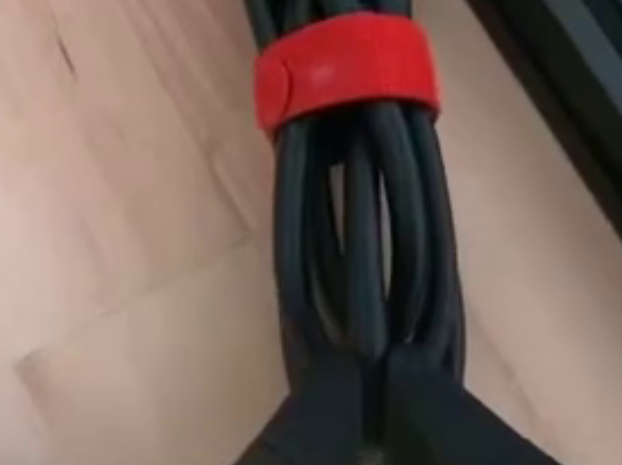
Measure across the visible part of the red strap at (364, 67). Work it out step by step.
Physical size ~ 2.8 cm
Opposite edges: (254, 82), (431, 58)
Size in the image = sqrt((431 - 254)**2 + (82 - 58)**2) = 179 px
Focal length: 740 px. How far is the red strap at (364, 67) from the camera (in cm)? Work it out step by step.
Depth = focal length * physical size / size in the image = 740 * 2.8 / 179 = 11.6 cm
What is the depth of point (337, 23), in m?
0.113
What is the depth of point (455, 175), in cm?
14.0
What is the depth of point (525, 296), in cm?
13.7
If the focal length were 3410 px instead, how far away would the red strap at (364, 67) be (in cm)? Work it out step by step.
Depth = focal length * physical size / size in the image = 3410 * 2.8 / 179 = 53.3 cm
